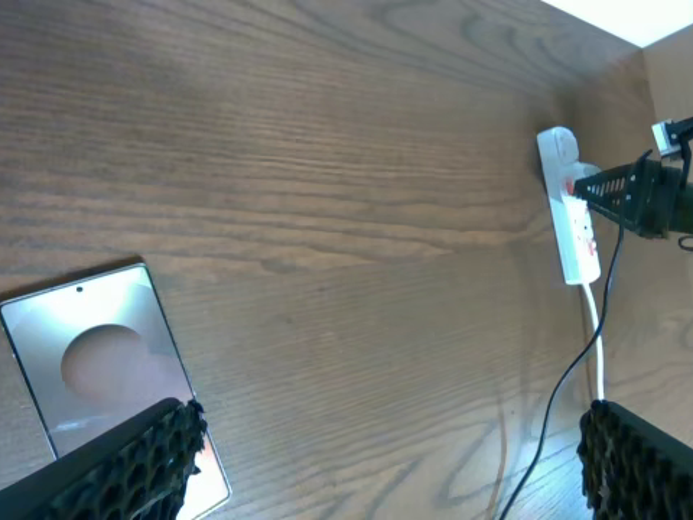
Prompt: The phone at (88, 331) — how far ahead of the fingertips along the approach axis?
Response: About 0.154 metres.

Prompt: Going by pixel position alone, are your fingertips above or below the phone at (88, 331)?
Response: Below.

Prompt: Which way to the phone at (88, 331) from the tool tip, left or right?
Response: Left.

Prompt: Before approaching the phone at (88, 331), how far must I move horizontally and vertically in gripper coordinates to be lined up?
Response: Left: 0.176 metres; down: 0.084 metres.

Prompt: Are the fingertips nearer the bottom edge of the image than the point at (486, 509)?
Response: No.

